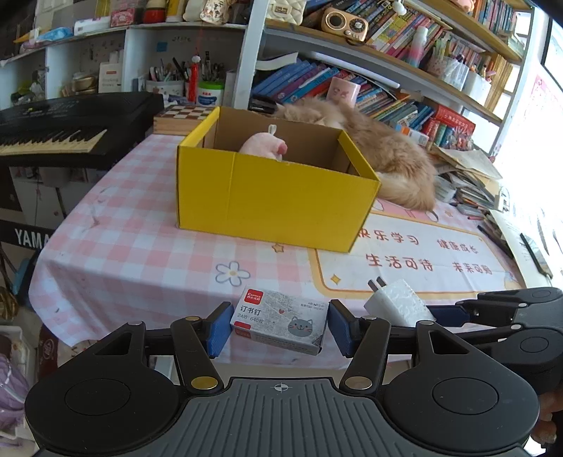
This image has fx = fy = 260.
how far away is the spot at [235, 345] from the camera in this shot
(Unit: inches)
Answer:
around 13 in
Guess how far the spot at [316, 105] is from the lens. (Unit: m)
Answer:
around 0.59 m
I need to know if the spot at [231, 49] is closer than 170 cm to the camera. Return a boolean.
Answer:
true
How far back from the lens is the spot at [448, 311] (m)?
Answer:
around 0.17 m
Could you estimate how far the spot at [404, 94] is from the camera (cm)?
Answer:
around 71 cm
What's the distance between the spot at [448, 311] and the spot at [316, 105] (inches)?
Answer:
around 23 in
